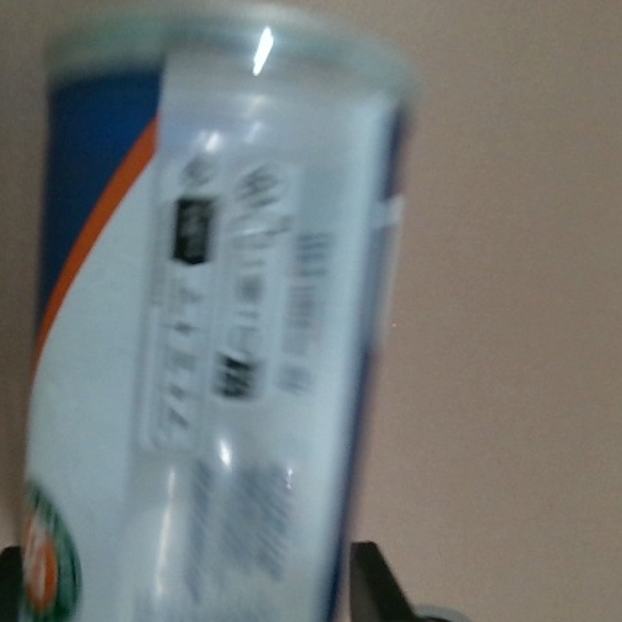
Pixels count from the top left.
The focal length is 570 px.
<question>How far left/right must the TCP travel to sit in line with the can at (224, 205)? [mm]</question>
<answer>right 9</answer>
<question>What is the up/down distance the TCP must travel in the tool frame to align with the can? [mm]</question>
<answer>up 94</answer>
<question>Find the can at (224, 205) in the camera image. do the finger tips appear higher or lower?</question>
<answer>lower</answer>
